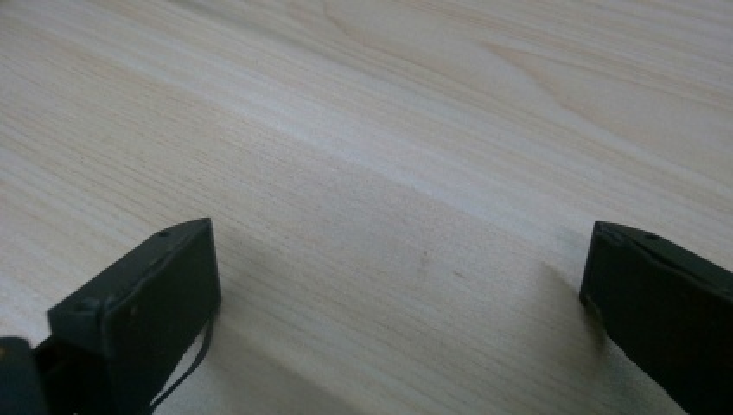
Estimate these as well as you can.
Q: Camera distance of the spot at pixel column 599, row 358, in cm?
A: 9.2 centimetres
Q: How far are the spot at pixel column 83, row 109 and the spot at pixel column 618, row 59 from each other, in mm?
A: 192 millimetres
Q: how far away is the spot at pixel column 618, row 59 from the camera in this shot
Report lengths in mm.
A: 139 millimetres
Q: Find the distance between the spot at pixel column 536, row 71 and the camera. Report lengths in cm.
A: 13.6 centimetres
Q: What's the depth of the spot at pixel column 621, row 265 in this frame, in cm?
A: 7.4 centimetres
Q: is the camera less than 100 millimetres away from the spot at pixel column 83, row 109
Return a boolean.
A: false
